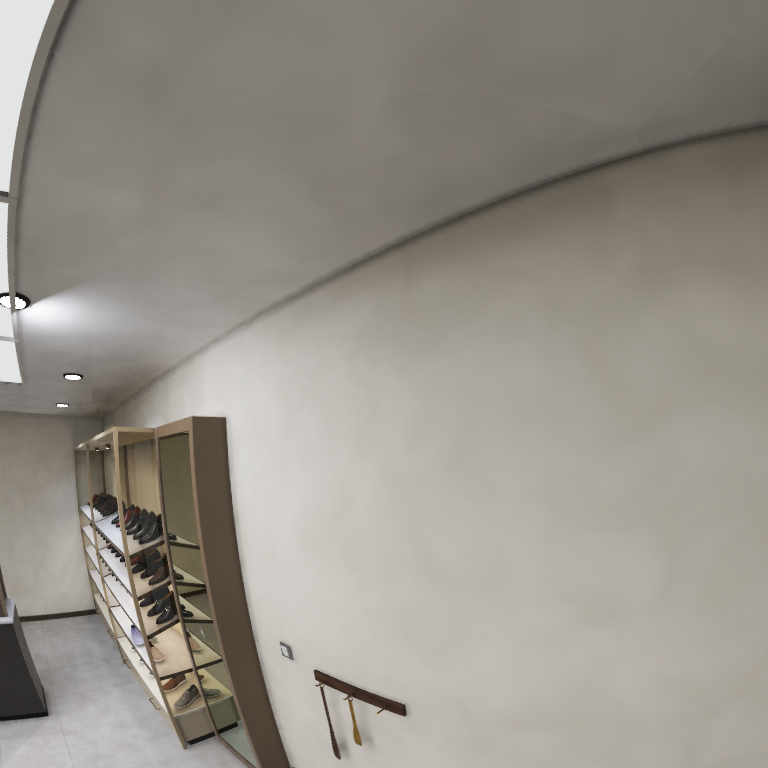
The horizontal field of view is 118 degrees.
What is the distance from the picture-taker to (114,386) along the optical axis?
2687mm

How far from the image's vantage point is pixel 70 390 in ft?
8.525

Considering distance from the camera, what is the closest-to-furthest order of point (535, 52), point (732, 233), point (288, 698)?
point (535, 52) → point (732, 233) → point (288, 698)

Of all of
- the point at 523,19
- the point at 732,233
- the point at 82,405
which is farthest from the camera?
the point at 82,405

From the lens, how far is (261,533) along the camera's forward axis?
5.224 feet

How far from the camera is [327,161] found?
79.4 cm

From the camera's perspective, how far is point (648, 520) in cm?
69.1

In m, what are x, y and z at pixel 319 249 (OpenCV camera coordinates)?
(-0.221, -0.462, 1.210)

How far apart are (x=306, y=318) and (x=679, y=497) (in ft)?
4.647

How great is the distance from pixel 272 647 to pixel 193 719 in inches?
51.70

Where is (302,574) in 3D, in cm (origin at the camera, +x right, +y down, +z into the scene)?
(-34.3, 80.1, 140.0)

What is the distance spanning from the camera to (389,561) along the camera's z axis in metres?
1.141

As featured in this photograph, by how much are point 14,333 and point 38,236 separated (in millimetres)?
1005

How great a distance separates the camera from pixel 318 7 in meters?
0.383

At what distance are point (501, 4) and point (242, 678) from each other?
269.7cm

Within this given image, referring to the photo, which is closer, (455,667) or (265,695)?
(455,667)

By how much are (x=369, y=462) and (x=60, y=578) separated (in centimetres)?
529.1

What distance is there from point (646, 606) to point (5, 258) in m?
2.193

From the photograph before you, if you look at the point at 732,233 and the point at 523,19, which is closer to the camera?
the point at 523,19

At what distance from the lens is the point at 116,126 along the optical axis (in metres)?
0.514

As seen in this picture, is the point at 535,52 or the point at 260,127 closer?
the point at 535,52

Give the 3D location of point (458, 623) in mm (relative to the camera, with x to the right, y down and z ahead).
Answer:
(228, 734, 963)

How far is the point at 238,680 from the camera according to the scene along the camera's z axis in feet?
4.785
